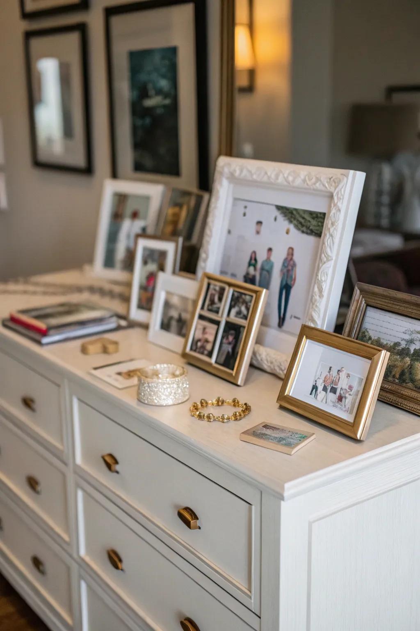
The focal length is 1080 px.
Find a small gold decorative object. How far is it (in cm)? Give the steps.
Pixel: (218, 403)
Endpoints: (189, 410), (250, 409)
Span in pixels = sqrt((250 - 189)^2 + (410 - 409)^2) = 61 px
Physical span ≈ 8.2 cm
Depth = focal length * physical span / span in pixels = 1080 * 8.2 / 61 = 145.2 cm
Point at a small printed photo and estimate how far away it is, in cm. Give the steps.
Pixel: (150, 275)
Endpoints: (143, 308), (155, 248)
Span in pixels = sqrt((155 - 143)^2 + (308 - 248)^2) = 61 px
Physical span ≈ 10.5 cm
Depth = focal length * physical span / span in pixels = 1080 * 10.5 / 61 = 185.9 cm
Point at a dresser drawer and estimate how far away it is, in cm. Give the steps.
Pixel: (169, 493)
Endpoints: (77, 421), (250, 558)
Span in pixels = sqrt((250 - 77)^2 + (558 - 421)^2) = 221 px
Physical span ≈ 30.4 cm
Depth = focal length * physical span / span in pixels = 1080 * 30.4 / 221 = 148.6 cm
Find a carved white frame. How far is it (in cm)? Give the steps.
Pixel: (330, 241)
Endpoints: (277, 163), (283, 374)
Span in pixels = sqrt((283 - 277)^2 + (374 - 163)^2) = 211 px
Physical span ≈ 30.4 cm
Depth = focal length * physical span / span in pixels = 1080 * 30.4 / 211 = 155.6 cm
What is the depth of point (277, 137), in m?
1.740
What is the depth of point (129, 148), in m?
2.230
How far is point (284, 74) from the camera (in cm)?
169.0
